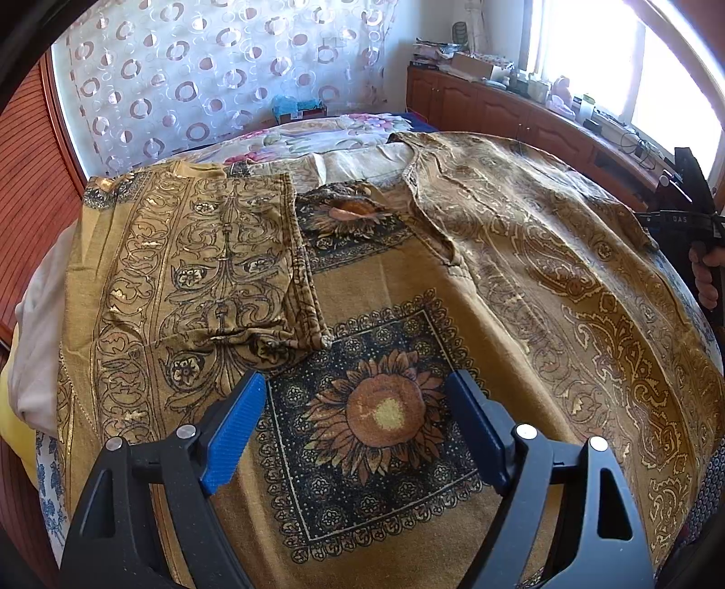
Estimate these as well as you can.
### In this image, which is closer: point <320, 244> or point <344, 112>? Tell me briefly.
I'd say point <320, 244>.

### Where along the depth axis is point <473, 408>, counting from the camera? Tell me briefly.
Approximately 3.2 in.

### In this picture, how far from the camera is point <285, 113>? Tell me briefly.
It's 54.0 in away.

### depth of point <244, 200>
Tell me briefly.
The depth is 7.7 in.

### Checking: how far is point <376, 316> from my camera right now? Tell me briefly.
I'd estimate 5.3 in.

